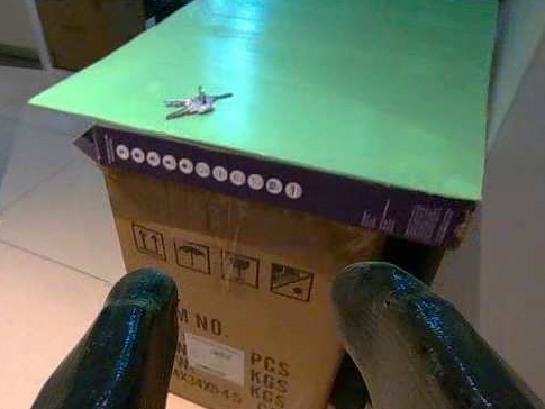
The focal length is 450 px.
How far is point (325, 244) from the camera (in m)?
0.443
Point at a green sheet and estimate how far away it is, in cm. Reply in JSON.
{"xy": [364, 87], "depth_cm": 49.3}
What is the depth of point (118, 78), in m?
0.515
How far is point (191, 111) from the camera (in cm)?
45.2
